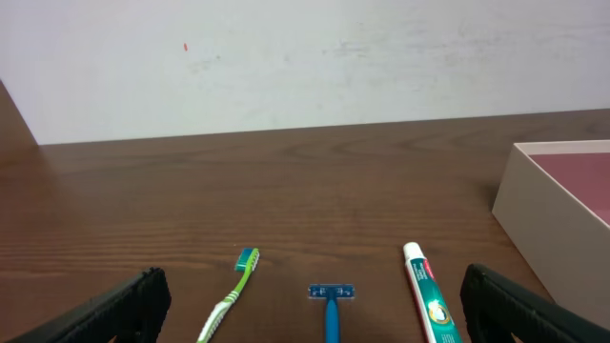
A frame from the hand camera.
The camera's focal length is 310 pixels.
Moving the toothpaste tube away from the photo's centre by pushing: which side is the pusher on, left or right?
left
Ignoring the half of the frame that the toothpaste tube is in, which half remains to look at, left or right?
left
